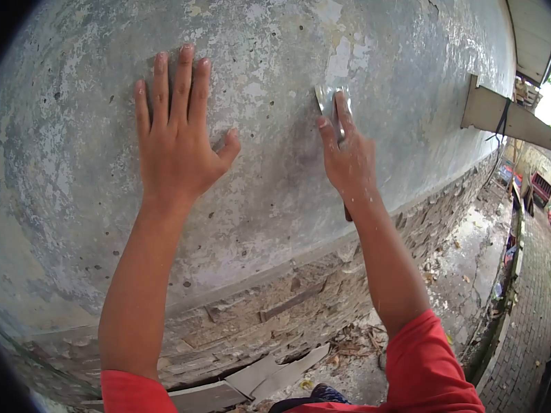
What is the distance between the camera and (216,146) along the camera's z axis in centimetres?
23.8

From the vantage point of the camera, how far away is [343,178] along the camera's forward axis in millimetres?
257

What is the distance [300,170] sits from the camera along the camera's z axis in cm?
32.1

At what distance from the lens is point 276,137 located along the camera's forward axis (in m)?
0.267

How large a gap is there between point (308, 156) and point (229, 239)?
17.7 cm

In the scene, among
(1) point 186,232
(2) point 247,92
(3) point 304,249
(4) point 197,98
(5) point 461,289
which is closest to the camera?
(4) point 197,98

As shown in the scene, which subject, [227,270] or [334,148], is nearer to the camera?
[334,148]

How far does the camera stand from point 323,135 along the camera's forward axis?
10.34 inches

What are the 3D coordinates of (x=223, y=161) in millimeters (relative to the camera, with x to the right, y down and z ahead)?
(-56, -48, 219)

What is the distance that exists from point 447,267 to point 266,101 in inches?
97.52

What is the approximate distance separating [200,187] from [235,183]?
70 millimetres

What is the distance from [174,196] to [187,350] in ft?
1.537

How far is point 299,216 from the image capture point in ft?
1.234

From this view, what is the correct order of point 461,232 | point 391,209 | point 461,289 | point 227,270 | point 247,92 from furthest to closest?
point 461,232 → point 461,289 → point 391,209 → point 227,270 → point 247,92

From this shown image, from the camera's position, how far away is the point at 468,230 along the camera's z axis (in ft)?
6.779

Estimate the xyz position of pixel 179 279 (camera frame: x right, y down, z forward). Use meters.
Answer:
(-0.166, 0.122, 0.320)

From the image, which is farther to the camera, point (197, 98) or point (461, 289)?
point (461, 289)

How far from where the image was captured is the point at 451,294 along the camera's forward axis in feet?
4.578

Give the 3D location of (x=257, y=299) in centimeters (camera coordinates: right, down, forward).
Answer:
(-4.2, 20.3, 42.8)

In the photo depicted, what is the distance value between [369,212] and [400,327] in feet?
0.552

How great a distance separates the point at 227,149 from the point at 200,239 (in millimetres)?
148

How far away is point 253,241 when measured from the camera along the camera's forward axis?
1.173 ft

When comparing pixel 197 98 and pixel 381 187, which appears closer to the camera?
pixel 197 98
